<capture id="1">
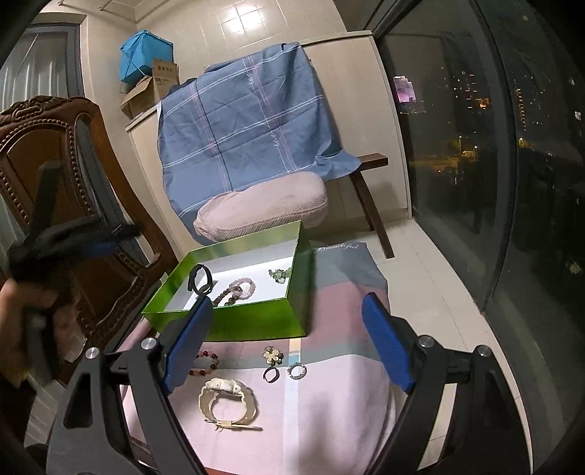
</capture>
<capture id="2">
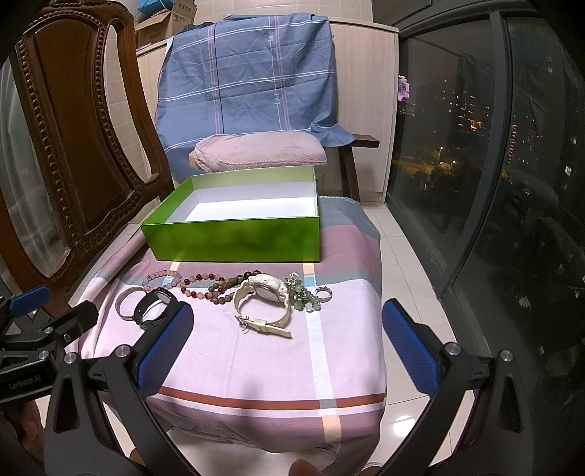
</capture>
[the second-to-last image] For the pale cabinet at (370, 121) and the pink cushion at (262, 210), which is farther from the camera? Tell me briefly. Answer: My answer is the pale cabinet.
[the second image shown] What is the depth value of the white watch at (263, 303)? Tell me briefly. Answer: It's roughly 0.264 meters from the lens.
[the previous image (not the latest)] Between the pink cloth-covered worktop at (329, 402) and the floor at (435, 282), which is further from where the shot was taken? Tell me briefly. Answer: That would be the floor.
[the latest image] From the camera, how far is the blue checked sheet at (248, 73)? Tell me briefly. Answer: Its depth is about 0.895 meters.
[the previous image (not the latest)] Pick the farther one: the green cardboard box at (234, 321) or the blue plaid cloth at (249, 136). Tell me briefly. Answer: The blue plaid cloth is the farther one.
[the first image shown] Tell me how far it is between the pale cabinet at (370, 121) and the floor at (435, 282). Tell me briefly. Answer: Somewhere around 0.827 meters.
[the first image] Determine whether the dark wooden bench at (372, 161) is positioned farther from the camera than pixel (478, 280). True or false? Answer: true
